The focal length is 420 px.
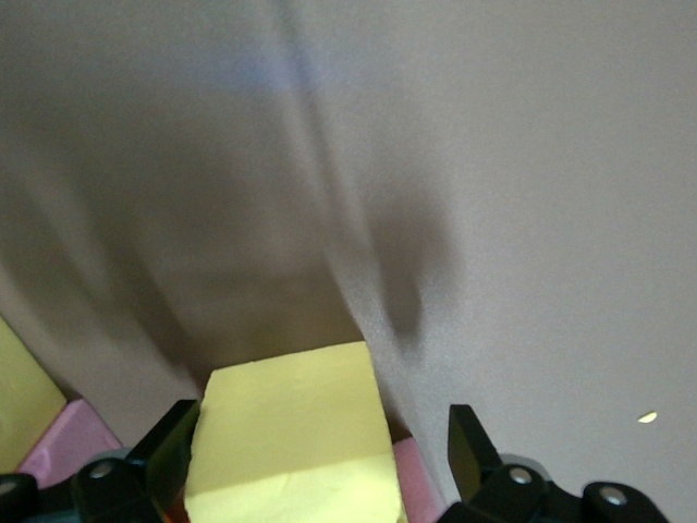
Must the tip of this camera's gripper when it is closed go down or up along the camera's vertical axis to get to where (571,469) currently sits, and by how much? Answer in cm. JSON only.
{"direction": "down", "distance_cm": 3.8}

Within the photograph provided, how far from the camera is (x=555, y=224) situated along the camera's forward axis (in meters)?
0.158

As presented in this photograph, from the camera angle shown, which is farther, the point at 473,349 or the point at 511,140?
the point at 473,349

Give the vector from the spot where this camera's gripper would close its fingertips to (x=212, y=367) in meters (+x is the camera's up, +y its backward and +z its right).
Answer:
(0.022, -0.002, -0.045)

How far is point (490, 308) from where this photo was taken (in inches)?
6.63

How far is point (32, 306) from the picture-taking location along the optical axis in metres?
0.150

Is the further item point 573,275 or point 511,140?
point 573,275

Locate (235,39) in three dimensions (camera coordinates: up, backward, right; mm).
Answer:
(68, -126, -35)

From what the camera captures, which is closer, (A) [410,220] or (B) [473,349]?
(A) [410,220]

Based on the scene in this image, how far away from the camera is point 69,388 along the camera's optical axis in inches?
6.46

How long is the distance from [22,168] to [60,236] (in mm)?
24

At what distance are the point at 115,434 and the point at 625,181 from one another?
0.224 meters

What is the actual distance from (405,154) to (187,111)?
71mm

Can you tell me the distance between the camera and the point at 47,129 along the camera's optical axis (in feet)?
0.426

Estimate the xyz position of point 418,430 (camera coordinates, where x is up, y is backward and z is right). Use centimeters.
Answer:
(-7.4, -18.8, 3.0)

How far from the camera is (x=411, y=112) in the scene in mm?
138

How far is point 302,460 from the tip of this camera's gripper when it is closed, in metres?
0.045

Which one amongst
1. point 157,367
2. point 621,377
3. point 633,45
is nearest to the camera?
point 633,45

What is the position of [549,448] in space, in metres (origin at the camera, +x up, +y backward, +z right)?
(-0.087, -0.200, 0.094)

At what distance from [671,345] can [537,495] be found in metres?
0.132

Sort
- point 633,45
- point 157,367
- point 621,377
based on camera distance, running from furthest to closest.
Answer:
1. point 621,377
2. point 157,367
3. point 633,45

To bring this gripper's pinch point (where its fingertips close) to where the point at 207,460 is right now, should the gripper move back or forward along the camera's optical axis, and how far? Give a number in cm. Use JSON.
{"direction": "back", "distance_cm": 4.0}

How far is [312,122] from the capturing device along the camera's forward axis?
136 mm

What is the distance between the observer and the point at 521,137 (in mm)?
145

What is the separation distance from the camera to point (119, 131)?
13.2 cm

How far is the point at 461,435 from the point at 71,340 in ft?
0.472

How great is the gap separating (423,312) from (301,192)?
0.218 ft
